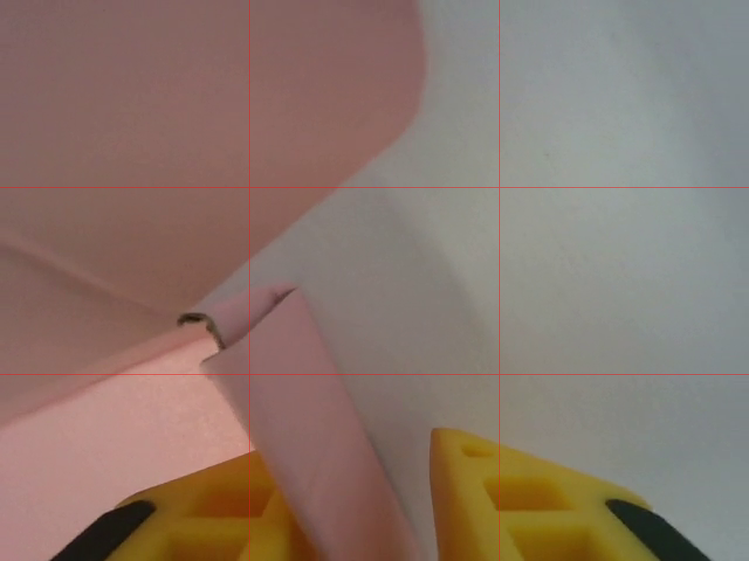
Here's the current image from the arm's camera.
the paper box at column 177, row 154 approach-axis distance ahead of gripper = 0.021 m
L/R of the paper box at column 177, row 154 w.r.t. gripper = left
